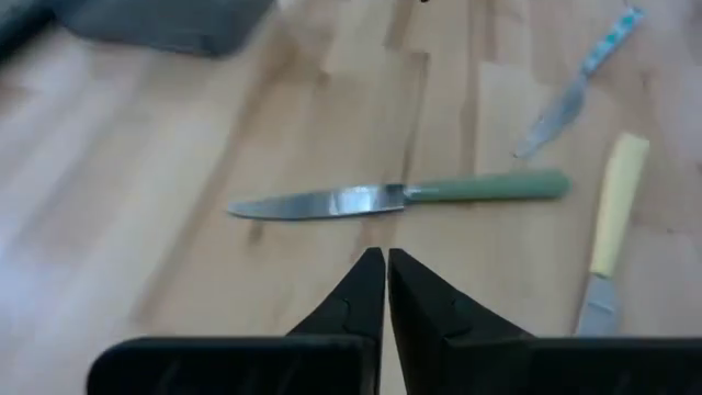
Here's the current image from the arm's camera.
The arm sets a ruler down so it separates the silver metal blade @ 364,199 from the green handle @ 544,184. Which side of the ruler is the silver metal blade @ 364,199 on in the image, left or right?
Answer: Left
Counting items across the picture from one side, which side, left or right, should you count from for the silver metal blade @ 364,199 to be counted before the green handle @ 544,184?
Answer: Left
